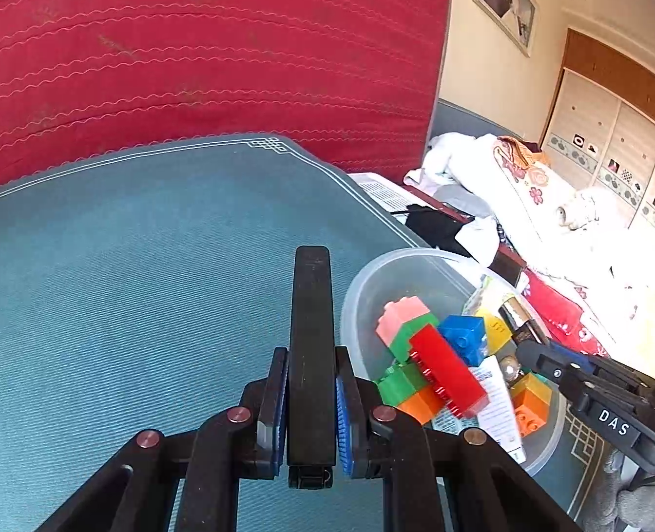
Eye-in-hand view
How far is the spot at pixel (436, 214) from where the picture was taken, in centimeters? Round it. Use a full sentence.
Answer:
The spot at pixel (436, 214) lies at roughly 65 cm from the camera.
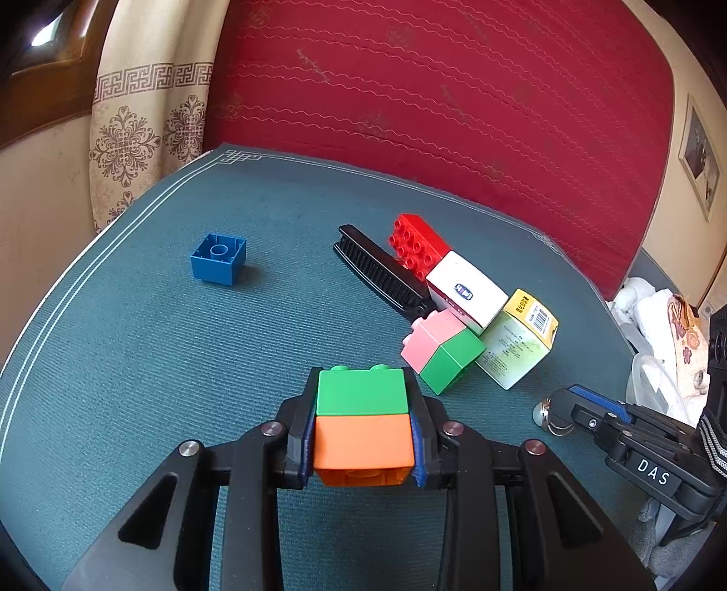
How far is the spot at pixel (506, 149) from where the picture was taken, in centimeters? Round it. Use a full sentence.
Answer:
The spot at pixel (506, 149) lies at roughly 53 cm from the camera.
